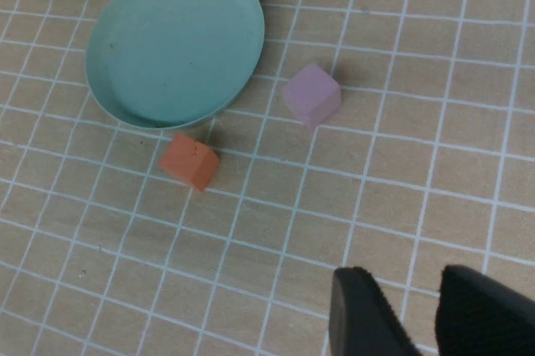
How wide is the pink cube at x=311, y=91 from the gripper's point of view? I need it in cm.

That'd be about 4.2cm.

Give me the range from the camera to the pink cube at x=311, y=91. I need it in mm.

Looks like 384mm.

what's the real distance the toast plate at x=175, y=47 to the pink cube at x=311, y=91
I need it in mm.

I'd say 165mm.

